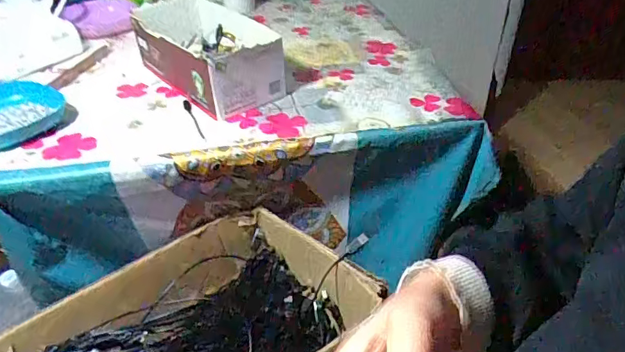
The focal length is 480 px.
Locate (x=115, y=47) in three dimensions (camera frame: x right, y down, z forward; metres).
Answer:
(-0.336, -0.221, 0.855)

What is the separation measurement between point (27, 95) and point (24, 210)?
0.170 meters

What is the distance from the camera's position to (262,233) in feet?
2.456

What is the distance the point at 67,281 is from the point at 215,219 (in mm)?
231

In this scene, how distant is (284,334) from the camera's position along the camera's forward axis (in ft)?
2.168

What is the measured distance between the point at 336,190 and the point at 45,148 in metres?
0.396

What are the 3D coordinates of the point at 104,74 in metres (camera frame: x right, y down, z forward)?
(-0.326, -0.159, 0.785)

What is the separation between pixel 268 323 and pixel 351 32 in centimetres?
55.8

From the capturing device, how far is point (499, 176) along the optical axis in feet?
2.518

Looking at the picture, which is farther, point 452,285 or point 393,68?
point 393,68

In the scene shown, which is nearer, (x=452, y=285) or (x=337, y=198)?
(x=452, y=285)

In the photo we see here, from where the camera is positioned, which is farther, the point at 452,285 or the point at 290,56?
the point at 290,56

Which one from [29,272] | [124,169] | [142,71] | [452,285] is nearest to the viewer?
[452,285]

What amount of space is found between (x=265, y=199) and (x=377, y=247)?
227 mm

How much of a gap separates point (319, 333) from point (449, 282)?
1.315 ft

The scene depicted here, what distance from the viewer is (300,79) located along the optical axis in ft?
2.544

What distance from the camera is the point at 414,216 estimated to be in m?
0.807

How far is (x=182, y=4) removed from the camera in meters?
0.815

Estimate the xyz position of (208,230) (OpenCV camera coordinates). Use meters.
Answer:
(-0.153, 0.082, 0.727)

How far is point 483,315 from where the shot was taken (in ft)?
1.056

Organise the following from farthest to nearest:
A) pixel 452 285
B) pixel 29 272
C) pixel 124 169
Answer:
pixel 29 272 > pixel 124 169 > pixel 452 285

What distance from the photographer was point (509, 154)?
75.9cm

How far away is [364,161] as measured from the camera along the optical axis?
700 millimetres
